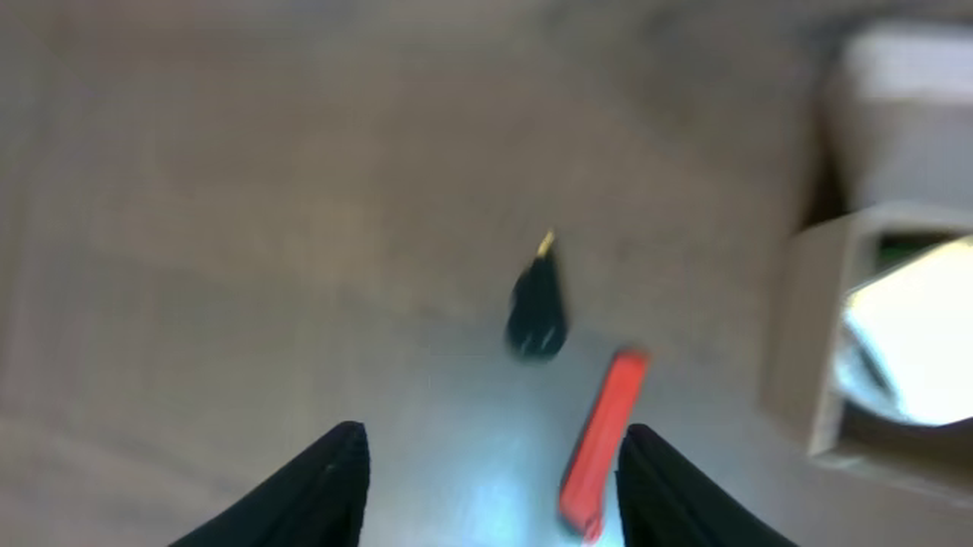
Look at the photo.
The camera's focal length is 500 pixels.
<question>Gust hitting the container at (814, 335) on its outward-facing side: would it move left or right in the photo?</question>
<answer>Left.</answer>
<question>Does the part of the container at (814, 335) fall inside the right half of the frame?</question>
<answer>Yes.</answer>
